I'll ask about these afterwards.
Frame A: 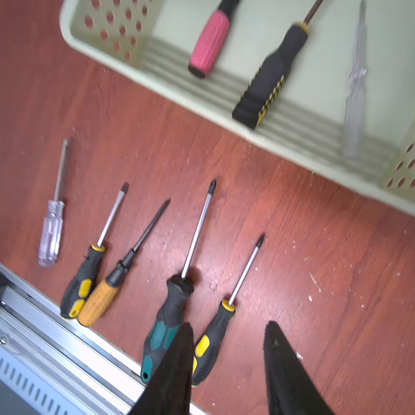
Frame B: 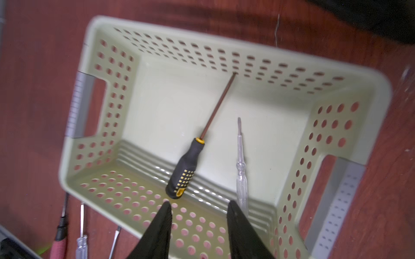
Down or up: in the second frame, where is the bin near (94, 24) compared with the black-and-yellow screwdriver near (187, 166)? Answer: up
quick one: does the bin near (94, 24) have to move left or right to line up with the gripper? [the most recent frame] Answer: right
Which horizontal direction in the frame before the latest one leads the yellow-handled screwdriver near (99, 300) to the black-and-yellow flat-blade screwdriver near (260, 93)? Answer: right
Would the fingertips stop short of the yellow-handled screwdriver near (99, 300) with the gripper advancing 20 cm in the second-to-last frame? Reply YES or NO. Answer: NO.
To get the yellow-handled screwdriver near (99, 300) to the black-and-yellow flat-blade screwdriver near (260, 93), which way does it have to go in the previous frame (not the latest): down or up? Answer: up
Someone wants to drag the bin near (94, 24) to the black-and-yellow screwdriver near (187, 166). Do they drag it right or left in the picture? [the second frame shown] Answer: right
